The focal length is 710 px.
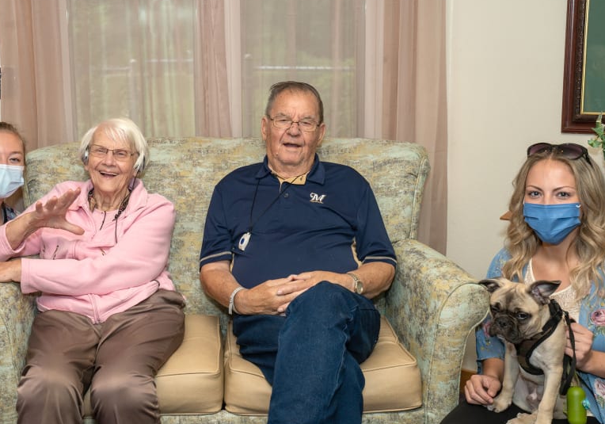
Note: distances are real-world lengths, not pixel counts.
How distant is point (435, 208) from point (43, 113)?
1.73m

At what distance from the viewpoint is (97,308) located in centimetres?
218

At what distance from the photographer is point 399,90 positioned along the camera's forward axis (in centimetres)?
304

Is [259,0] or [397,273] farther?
[259,0]

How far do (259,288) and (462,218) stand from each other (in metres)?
1.43

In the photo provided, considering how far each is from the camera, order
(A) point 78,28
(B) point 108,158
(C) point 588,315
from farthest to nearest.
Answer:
(A) point 78,28, (B) point 108,158, (C) point 588,315

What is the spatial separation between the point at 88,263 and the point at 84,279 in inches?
2.0

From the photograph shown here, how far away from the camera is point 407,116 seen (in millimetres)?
3061

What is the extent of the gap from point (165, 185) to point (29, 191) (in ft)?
1.63

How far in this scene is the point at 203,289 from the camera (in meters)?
2.57

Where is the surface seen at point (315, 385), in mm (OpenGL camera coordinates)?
(32, -432, -1757)

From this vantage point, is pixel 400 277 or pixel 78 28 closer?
pixel 400 277

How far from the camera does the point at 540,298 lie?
69.1 inches

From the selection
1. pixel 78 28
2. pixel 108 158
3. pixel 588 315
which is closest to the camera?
pixel 588 315

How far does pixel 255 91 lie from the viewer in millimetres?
3077

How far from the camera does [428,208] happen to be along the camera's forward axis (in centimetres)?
312

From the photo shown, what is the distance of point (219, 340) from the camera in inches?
91.5

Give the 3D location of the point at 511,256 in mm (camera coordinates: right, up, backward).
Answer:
(605, -129, -2072)

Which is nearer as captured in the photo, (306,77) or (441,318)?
(441,318)

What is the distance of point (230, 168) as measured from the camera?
2660mm

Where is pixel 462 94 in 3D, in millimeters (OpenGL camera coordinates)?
(706, 519, -3181)

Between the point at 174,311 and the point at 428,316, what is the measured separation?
79cm

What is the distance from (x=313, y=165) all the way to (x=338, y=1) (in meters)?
0.88
